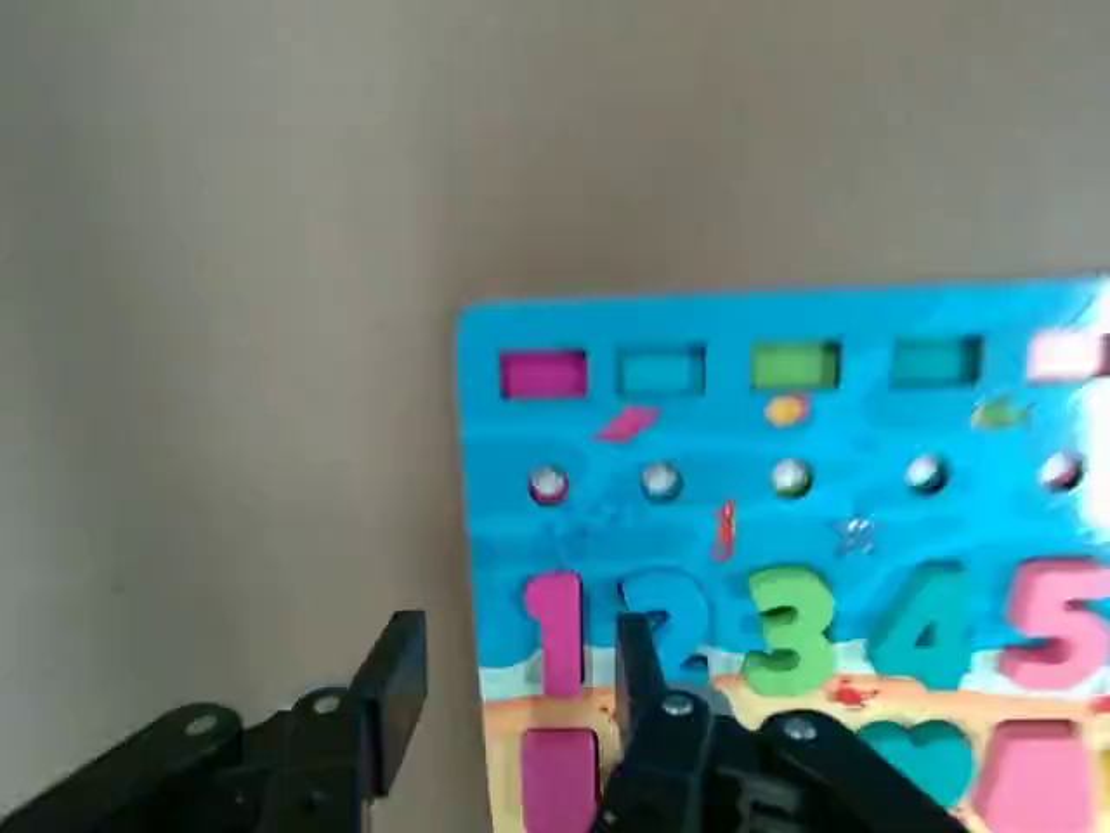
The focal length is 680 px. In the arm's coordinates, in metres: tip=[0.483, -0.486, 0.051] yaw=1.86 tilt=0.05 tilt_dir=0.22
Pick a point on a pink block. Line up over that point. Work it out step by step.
Pink block: at (557, 755)
Going straight down, the gripper lands at: (530, 588)
Error right in the image ~ 0.006 m
Error up in the image ~ -0.052 m
Image right, in the arm's axes = (cos(yaw), sin(yaw)) = (cos(1.86), sin(1.86)) = (-0.285, 0.958)
Image up, in the arm's axes = (-sin(yaw), cos(yaw)) = (-0.958, -0.285)
Move = error right * image right + error up * image up = 0.006 * (-0.285, 0.958) + (-0.052) * (-0.958, -0.285) = (0.048, 0.021) m
Target = tip + move = (0.483, -0.486) + (0.048, 0.021) = (0.531, -0.465) m
Distance to move = sqrt(0.048**2 + 0.021**2) = 0.052 m
Already lined up (within 0.02 m)? 0.052 >= 0.02, so no
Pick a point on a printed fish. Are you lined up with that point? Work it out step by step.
Printed fish: at (996, 412)
Going straight down, the gripper lands at: (530, 588)
Error right in the image ~ 0.123 m
Error up in the image ~ 0.049 m
Image right, in the arm's axes = (cos(yaw), sin(yaw)) = (cos(1.86), sin(1.86)) = (-0.285, 0.958)
Image up, in the arm's axes = (-sin(yaw), cos(yaw)) = (-0.958, -0.285)
Move = error right * image right + error up * image up = 0.123 * (-0.285, 0.958) + 0.049 * (-0.958, -0.285) = (-0.082, 0.104) m
Target = tip + move = (0.483, -0.486) + (-0.082, 0.104) = (0.401, -0.382) m
Distance to move = sqrt((-0.082)**2 + 0.104**2) = 0.132 m
Lined up (within 0.02 m)? 0.132 >= 0.02, so no
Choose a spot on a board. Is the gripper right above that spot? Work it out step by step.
Board: at (842, 490)
Going straight down, the gripper lands at: (530, 588)
Error right in the image ~ 0.084 m
Error up in the image ~ 0.028 m
Image right, in the arm's axes = (cos(yaw), sin(yaw)) = (cos(1.86), sin(1.86)) = (-0.285, 0.958)
Image up, in the arm's axes = (-sin(yaw), cos(yaw)) = (-0.958, -0.285)
Move = error right * image right + error up * image up = 0.084 * (-0.285, 0.958) + 0.028 * (-0.958, -0.285) = (-0.051, 0.072) m
Target = tip + move = (0.483, -0.486) + (-0.051, 0.072) = (0.432, -0.414) m
Distance to move = sqrt((-0.051)**2 + 0.072**2) = 0.088 m
Lined up (within 0.02 m)? 0.088 >= 0.02, so no
